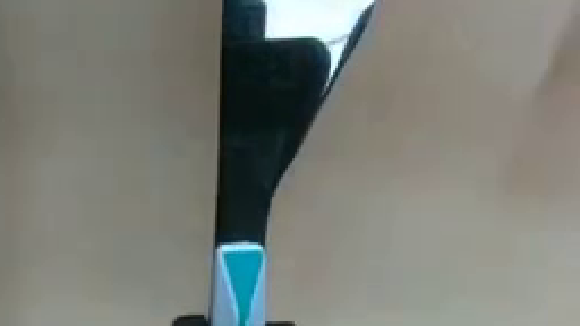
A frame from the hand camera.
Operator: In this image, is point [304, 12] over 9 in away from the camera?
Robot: Nope
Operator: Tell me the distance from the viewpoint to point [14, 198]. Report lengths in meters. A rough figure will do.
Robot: 0.15 m
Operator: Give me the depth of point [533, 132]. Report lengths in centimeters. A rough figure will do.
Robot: 18 cm
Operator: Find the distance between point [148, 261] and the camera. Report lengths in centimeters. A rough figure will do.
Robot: 16 cm
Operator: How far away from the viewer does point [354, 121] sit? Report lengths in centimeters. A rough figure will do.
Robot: 17 cm
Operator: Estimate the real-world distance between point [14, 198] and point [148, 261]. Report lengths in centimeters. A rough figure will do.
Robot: 3 cm
